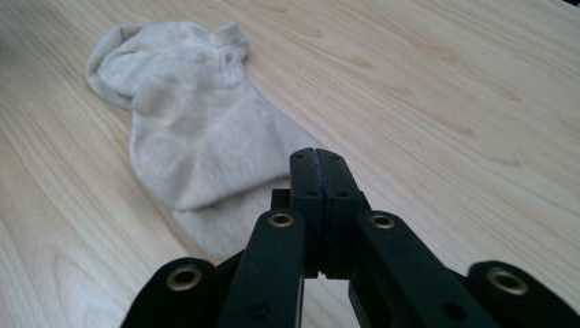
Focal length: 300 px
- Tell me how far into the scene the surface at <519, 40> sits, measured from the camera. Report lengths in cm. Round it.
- It's roughly 26 centimeters from the lens.
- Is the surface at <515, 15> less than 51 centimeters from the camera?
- Yes.
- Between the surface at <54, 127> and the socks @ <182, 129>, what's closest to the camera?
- The socks @ <182, 129> is nearer the lens.
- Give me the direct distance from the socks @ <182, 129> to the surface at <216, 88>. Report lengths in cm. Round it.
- Looks like 4 centimeters.
